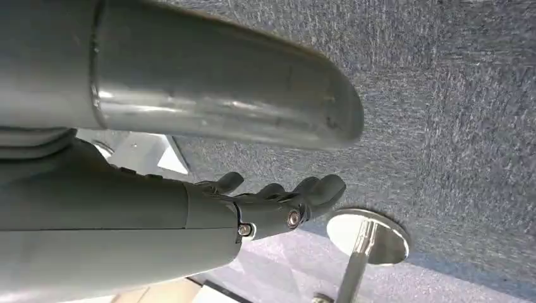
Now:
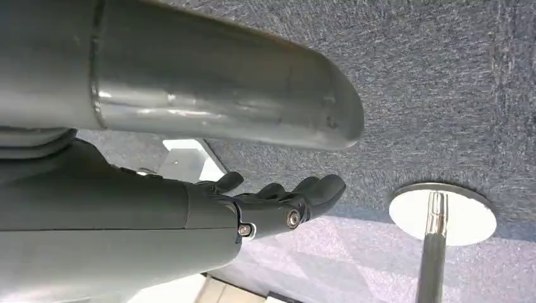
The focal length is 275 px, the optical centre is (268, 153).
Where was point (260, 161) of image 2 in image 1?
[219, 160]
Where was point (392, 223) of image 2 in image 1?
[327, 237]
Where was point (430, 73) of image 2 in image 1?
[379, 122]
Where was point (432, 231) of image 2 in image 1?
[358, 250]
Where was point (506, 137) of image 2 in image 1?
[426, 186]
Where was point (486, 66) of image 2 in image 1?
[420, 128]
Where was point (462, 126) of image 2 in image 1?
[396, 170]
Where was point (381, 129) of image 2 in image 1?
[332, 157]
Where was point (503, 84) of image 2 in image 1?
[430, 145]
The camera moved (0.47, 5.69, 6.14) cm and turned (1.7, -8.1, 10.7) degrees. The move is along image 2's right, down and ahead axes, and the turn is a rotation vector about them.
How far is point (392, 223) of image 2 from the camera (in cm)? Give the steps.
Match in image 1: (327, 237)
Lens distortion: small
Without the rotation = (327, 237) rotated by (-1.7, 8.1, -10.7) degrees = (386, 233)
Shift in y = 233 - 223 = 10 px
Pixels from centre = 233 - 153 = 80 px
Depth = (focal length · move down - pixels from centre · move ahead) / shift = (275 · 5.69 - 80 · 6.14) / 10 = (1564.75 - 491.2) / 10 = 1073.55 / 10 = 107.4 cm
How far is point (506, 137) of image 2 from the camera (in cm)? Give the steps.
Match in image 1: (426, 186)
Lens distortion: small
Without the rotation = (426, 186) rotated by (-1.7, 8.1, -10.7) degrees = (488, 161)
Shift in y = 161 - 137 = 24 px
Pixels from centre = 161 - 153 = 8 px
Depth = (focal length · move down - pixels from centre · move ahead) / shift = (275 · 5.69 - 8 · 6.14) / 24 = (1564.75 - 49.12) / 24 = 1515.63 / 24 = 63.2 cm
